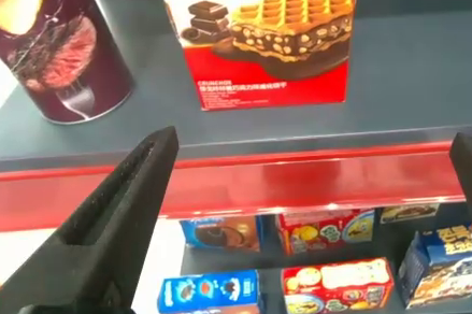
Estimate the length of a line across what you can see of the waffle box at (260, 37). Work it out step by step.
Real size: about 9.6 cm
Edges: (177, 37), (349, 37)
Apparent size = 349 - 177 = 172 px
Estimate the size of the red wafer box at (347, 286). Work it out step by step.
Real size: about 14.5 cm
Edges: (284, 293), (393, 281)
Apparent size = sqrt((393 - 284)^2 + (293 - 281)^2) = 110 px
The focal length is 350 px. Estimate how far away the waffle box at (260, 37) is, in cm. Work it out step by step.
Distance = focal length * real size / apparent size = 350 * 9.6 / 172 = 19.5 cm
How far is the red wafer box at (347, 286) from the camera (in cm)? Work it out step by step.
Distance = focal length * real size / apparent size = 350 * 14.5 / 110 = 46.1 cm
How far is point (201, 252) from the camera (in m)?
0.574
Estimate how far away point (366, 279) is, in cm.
46.6
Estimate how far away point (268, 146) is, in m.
0.214
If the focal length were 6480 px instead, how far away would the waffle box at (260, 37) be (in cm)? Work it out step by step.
Distance = focal length * real size / apparent size = 6480 * 9.6 / 172 = 361.7 cm
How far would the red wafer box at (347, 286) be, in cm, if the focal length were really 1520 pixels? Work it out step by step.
Distance = focal length * real size / apparent size = 1520 * 14.5 / 110 = 200.4 cm
